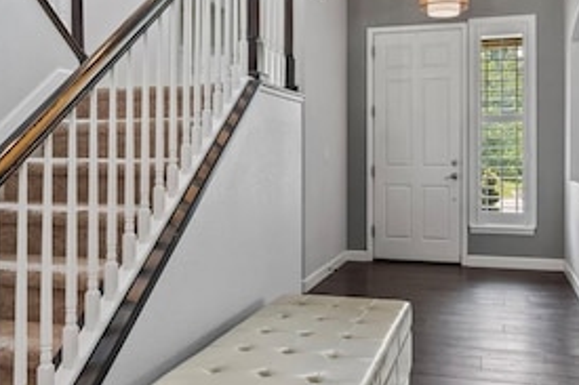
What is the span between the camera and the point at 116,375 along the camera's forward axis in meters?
2.00

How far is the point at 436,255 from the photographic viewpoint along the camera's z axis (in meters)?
6.44

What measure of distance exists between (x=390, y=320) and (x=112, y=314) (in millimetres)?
1181

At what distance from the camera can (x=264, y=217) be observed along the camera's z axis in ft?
10.6

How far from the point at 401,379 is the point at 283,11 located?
7.50 feet

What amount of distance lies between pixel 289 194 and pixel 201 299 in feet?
3.91

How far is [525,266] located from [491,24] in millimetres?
2367

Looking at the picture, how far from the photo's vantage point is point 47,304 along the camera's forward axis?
1.66 m

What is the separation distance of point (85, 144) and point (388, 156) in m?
3.84

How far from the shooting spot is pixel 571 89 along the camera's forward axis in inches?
223

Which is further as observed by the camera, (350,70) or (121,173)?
(350,70)

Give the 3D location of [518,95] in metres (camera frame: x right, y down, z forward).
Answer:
(2.24, -0.95, 6.19)

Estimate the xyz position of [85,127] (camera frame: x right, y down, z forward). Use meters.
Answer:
(-1.04, -0.34, 3.30)

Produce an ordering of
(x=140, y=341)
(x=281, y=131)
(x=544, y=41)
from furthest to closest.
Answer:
(x=544, y=41)
(x=281, y=131)
(x=140, y=341)

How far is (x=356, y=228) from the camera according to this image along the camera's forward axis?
6.63m

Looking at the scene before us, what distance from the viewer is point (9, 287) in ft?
7.75

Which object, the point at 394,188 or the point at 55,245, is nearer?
the point at 55,245

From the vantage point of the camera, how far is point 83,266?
2.39m

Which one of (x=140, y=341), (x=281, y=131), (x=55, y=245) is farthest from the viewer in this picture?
(x=281, y=131)

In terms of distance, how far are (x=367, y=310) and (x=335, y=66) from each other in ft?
12.2

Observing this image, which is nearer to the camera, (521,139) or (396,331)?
(396,331)

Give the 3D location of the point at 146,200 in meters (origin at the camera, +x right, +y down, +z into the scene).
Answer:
(-0.49, 0.03, 2.23)

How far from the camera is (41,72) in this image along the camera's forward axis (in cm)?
341
